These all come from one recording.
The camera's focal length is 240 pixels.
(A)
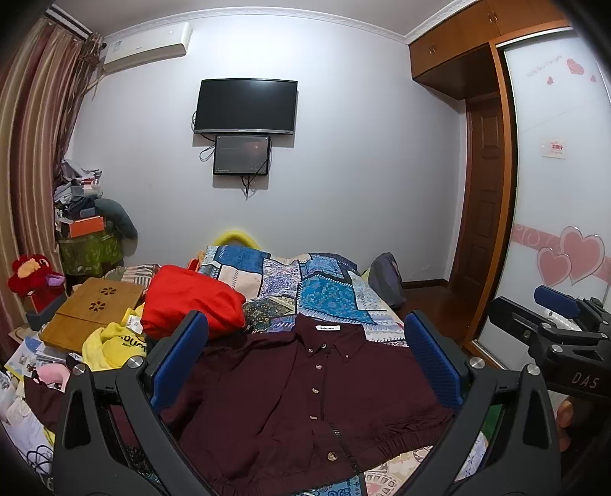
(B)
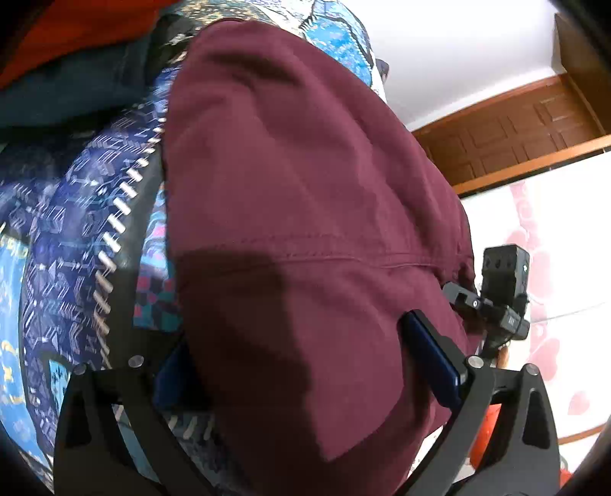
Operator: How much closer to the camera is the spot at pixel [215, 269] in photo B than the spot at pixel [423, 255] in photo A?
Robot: 6.5 feet.
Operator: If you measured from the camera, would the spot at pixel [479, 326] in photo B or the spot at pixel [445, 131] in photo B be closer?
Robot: The spot at pixel [479, 326] in photo B.
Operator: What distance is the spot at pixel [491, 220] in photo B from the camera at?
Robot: 2.8 feet.
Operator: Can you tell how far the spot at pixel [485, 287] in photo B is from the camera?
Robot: 0.7 feet.
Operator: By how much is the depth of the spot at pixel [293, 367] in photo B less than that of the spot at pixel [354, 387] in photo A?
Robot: 1.0 feet.
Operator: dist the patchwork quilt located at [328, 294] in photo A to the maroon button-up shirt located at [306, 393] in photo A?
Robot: 1.6 feet.
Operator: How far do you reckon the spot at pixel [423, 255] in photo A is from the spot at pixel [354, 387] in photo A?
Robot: 6.4 feet.
